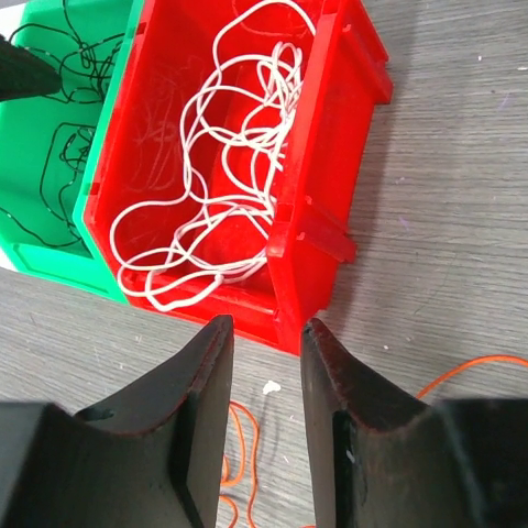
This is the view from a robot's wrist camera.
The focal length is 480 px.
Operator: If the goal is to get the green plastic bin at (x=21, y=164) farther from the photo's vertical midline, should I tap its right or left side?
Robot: right
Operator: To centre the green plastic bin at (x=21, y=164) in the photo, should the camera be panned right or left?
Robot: left
